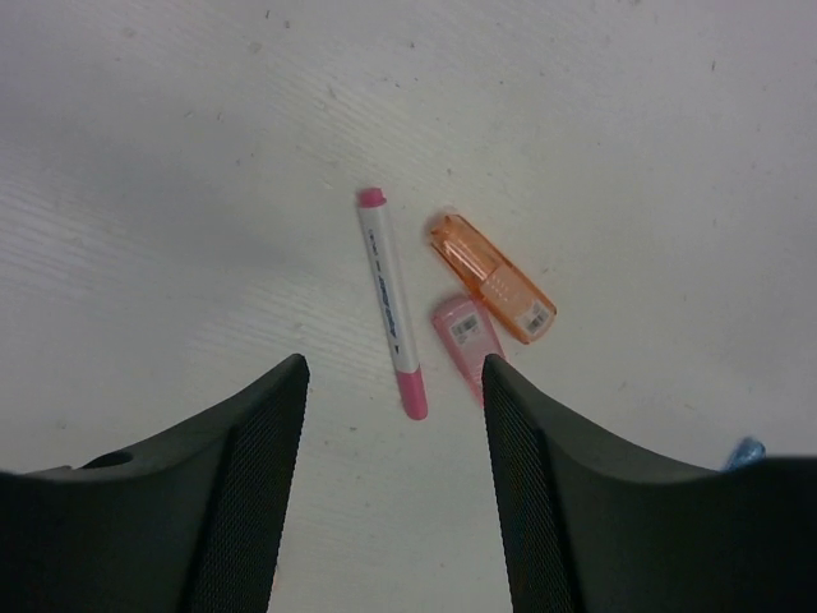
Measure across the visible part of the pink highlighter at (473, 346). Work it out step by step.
Physical size ≈ 2.5 cm
Opposite edges: (453, 358), (495, 335)
Size in pixels = √((495 − 453)² + (358 − 335)²) = 48 px
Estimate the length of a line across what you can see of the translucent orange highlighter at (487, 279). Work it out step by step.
Physical size ≈ 2.4 cm
Opposite edges: (473, 294), (507, 260)
Size in pixels = √((507 − 473)² + (294 − 260)²) = 48 px
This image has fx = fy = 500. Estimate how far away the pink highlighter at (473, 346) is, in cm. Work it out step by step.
Depth = focal length × physical size / size in pixels = 500 × 2.5 / 48 = 26.0 cm
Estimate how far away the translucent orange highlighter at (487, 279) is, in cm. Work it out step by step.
Depth = focal length × physical size / size in pixels = 500 × 2.4 / 48 = 25.0 cm
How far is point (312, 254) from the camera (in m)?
0.23
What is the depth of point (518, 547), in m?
0.10
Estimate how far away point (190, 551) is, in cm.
7.3
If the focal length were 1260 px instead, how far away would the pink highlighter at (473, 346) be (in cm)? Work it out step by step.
Depth = focal length × physical size / size in pixels = 1260 × 2.5 / 48 = 65.6 cm
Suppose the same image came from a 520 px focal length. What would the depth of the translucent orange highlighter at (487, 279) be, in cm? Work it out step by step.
Depth = focal length × physical size / size in pixels = 520 × 2.4 / 48 = 26.0 cm
